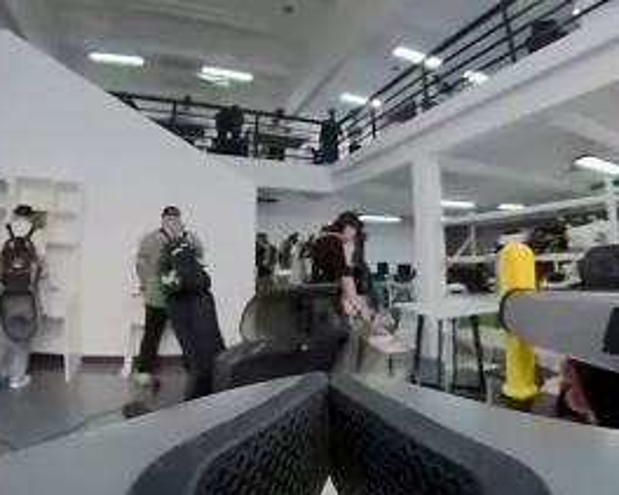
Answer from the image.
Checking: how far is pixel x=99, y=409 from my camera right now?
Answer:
Approximately 2.34 meters
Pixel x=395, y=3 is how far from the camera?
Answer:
Approximately 4.16 meters
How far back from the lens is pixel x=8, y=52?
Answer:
Approximately 2.82 meters
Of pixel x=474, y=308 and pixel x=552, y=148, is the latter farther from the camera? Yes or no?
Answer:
Yes
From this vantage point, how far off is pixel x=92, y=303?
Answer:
Approximately 3.28 meters
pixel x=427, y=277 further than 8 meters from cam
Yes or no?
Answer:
No
